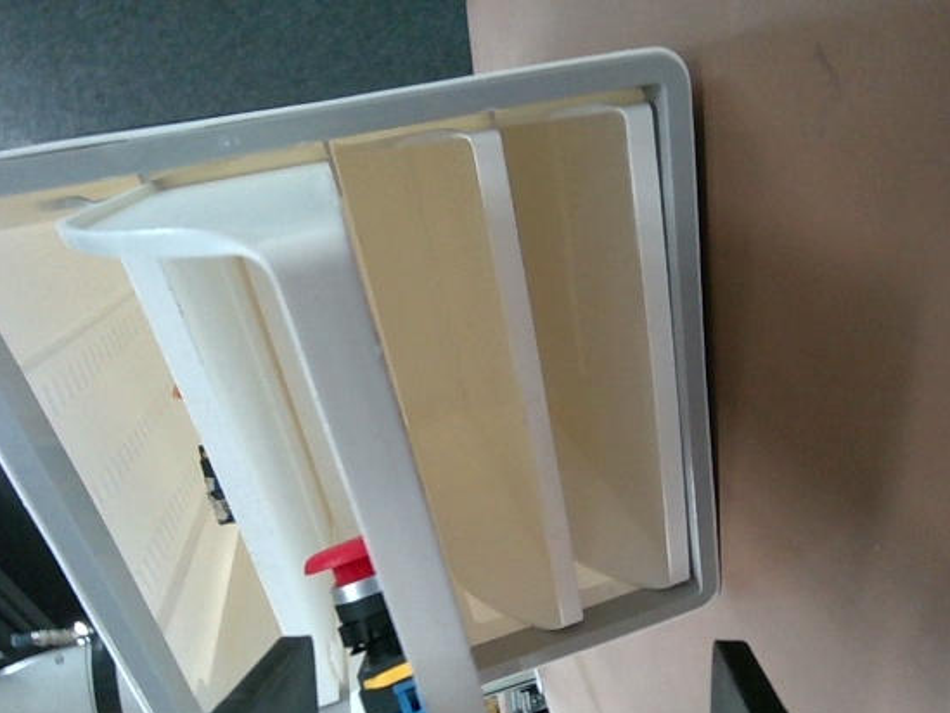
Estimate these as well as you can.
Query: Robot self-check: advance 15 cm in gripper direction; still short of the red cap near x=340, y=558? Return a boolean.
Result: False
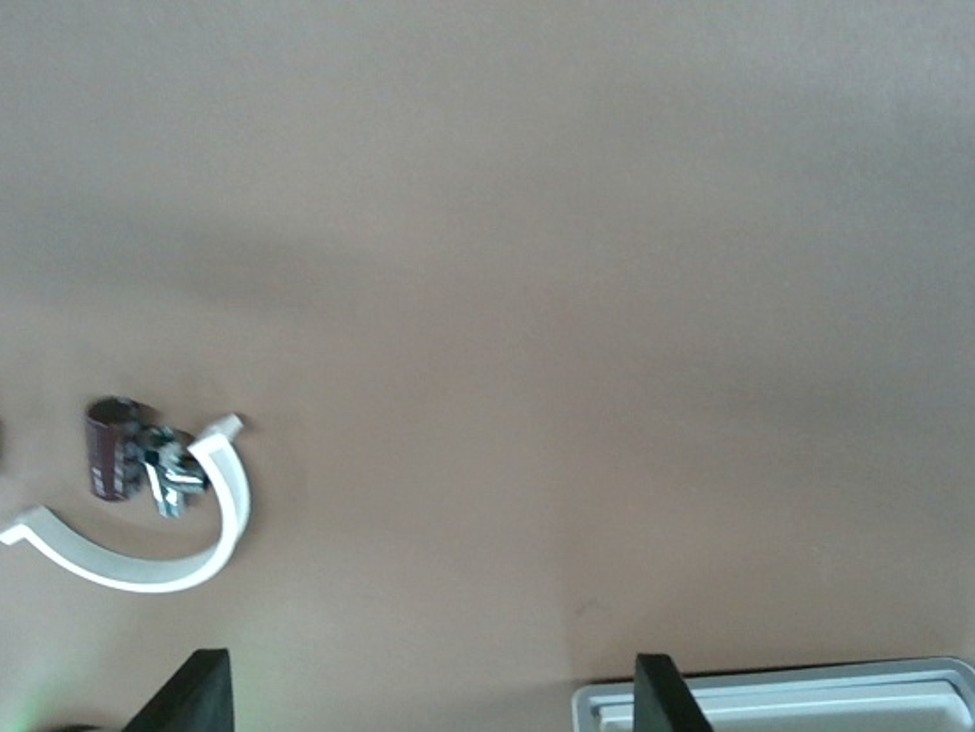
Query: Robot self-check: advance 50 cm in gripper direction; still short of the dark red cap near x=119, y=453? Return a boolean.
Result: False
